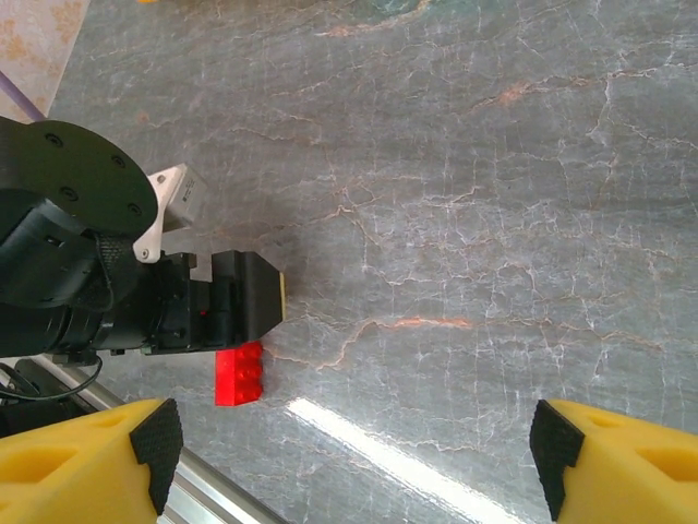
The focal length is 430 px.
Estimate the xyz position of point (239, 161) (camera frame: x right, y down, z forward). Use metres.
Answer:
(-0.106, -0.091, 0.398)

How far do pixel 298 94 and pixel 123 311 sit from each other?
9.53 inches

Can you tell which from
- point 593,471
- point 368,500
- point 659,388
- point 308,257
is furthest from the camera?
point 308,257

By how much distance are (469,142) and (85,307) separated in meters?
0.264

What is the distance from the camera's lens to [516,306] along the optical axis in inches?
11.19

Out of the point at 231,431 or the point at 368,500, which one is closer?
the point at 368,500

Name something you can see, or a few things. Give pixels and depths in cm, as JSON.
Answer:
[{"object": "studded red lego", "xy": [238, 374], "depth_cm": 33.0}]

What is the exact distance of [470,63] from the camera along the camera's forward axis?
32.3cm

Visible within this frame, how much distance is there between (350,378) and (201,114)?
29.9 centimetres

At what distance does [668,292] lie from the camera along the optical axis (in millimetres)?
252

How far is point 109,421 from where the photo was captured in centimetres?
7.8

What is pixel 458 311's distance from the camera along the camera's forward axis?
0.299m

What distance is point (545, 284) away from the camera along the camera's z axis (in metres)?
0.279

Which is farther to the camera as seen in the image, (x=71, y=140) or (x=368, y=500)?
(x=368, y=500)

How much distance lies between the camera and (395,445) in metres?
0.302

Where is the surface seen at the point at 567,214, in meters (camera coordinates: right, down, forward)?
(0.141, -0.029, 0.280)

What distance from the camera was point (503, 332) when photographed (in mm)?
285

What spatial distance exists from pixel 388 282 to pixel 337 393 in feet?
0.307
